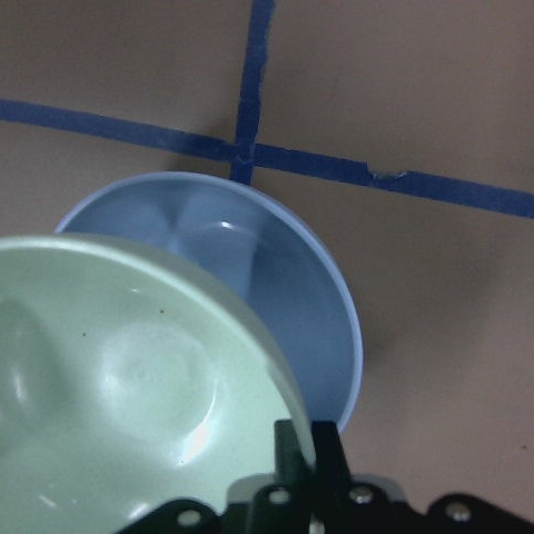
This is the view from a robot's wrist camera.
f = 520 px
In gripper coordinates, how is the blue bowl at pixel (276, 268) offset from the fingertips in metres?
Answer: left by 0.008 metres; up by 0.049 metres; forward by 0.077 metres
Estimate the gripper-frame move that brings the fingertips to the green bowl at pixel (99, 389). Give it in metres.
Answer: left by 0.073 metres; up by 0.010 metres; forward by 0.030 metres
